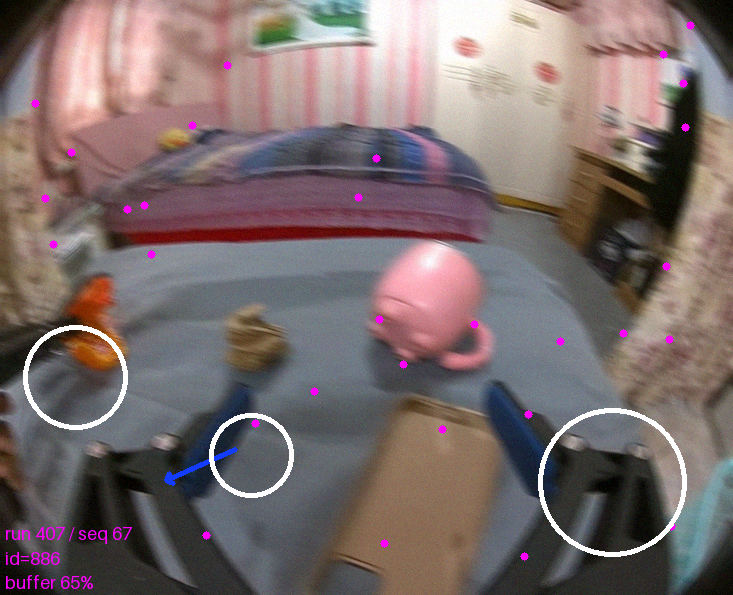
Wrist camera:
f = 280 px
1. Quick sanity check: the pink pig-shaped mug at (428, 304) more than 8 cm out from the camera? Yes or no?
yes
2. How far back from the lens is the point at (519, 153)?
I'd say 196.4 cm.
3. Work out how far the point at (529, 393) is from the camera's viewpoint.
It's roughly 18.1 cm from the lens.
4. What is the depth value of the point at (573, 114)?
The camera is 161.1 cm from the point at (573, 114).
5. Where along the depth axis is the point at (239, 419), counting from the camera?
9.0 cm or so.
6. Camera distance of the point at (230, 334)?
I'd estimate 17.8 cm.
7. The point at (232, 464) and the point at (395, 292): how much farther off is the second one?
That's about 5.3 cm.
